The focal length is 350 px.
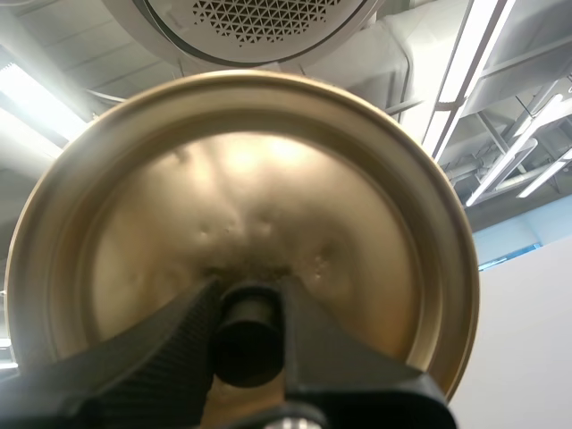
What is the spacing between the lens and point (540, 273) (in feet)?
1.500

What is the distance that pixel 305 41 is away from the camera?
106.3cm

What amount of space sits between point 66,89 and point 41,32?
0.271 m

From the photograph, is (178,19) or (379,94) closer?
(178,19)

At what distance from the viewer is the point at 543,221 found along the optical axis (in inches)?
175.55

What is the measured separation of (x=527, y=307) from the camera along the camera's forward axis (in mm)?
446

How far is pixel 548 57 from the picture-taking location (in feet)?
6.819

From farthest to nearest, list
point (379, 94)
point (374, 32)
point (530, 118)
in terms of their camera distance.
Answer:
1. point (530, 118)
2. point (379, 94)
3. point (374, 32)

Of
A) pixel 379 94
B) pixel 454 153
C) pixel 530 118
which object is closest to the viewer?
pixel 379 94

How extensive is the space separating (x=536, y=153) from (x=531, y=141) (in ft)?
2.629

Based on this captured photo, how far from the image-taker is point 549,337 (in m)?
0.431

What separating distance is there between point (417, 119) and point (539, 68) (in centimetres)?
81.4

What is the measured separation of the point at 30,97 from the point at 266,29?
41.36 inches

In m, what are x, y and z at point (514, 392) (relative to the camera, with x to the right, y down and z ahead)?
(0.269, 0.218, 0.417)

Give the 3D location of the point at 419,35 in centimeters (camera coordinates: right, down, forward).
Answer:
(64.5, -90.4, 174.6)

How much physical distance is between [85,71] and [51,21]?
0.933ft

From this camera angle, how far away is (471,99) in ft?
7.220

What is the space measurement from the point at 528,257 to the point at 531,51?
2107 mm

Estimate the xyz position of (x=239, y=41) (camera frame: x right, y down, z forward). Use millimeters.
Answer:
(-152, -500, 1004)

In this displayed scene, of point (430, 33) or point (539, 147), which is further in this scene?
point (539, 147)

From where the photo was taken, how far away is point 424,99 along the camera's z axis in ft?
6.769

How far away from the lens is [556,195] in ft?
14.899

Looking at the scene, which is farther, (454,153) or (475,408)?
(454,153)
